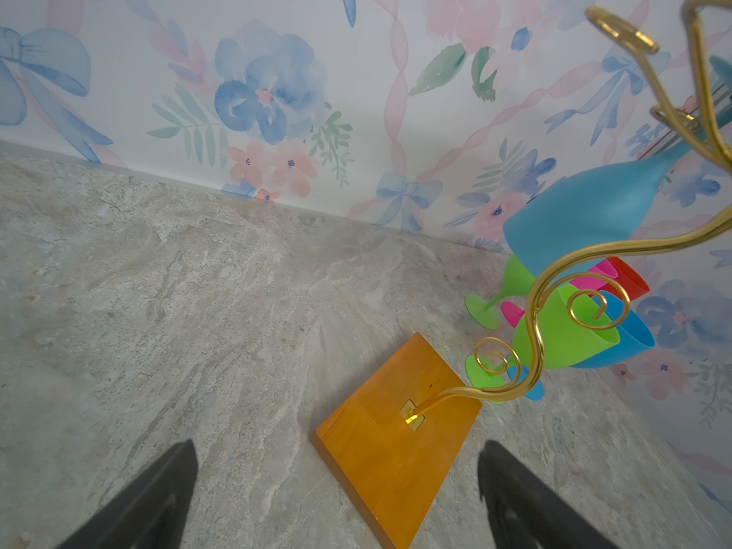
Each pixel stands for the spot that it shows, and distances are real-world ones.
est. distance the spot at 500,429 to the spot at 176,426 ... 15.8 inches
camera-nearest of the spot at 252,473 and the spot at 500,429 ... The spot at 252,473
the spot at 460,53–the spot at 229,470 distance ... 22.2 inches
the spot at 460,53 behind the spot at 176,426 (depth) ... 8.7 inches
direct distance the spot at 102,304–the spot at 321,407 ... 9.4 inches
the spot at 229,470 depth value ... 9.8 inches
